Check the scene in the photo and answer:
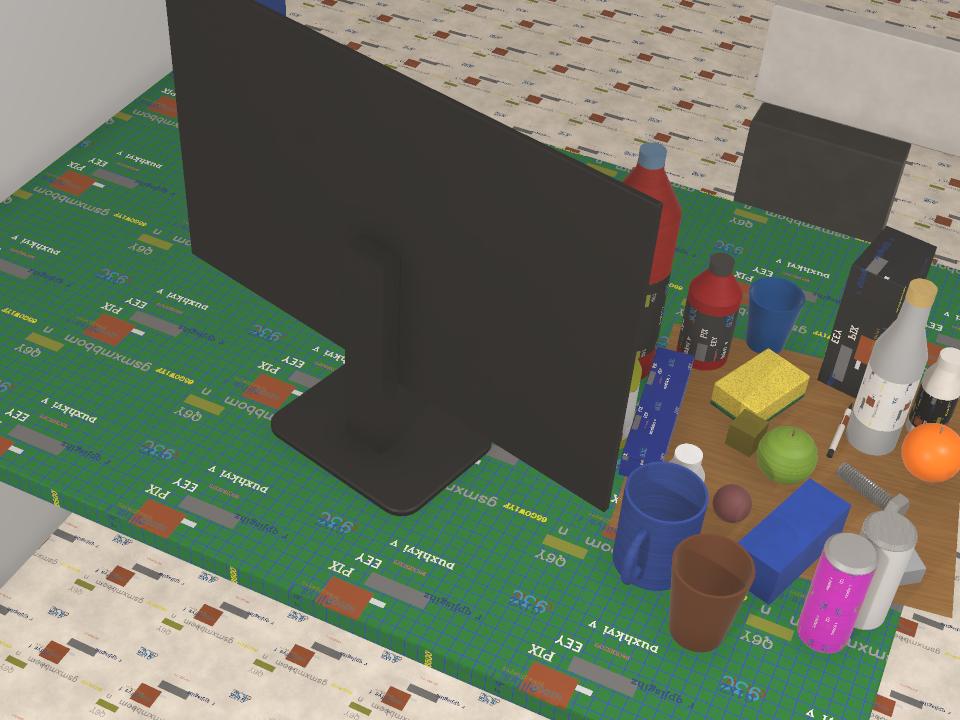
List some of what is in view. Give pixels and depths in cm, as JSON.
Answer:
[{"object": "box", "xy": [872, 304], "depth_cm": 160.9}, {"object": "ball", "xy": [732, 503], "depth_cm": 150.7}]

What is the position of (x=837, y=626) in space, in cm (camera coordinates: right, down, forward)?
(35.6, 26.5, 137.7)

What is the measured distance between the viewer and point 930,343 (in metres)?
1.786

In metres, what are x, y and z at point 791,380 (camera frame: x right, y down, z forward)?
(0.375, 0.025, 1.664)

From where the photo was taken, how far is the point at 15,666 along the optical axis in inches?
82.88

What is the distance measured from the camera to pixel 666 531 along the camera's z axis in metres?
1.395

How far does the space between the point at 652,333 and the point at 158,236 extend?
684 millimetres

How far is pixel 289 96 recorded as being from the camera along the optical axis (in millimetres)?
1391

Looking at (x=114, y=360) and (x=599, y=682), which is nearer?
(x=599, y=682)

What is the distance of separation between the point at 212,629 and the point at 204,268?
2.154 feet

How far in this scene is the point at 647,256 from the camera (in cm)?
118.0

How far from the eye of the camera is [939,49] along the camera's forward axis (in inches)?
125.00

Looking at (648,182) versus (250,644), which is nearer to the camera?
(648,182)

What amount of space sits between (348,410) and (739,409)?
0.463 meters

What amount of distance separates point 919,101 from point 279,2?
1566 mm

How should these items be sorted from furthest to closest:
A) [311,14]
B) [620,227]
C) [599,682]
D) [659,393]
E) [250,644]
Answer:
[311,14]
[250,644]
[659,393]
[599,682]
[620,227]

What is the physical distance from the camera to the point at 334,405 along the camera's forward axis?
1.624 metres

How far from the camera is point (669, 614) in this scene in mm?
1415
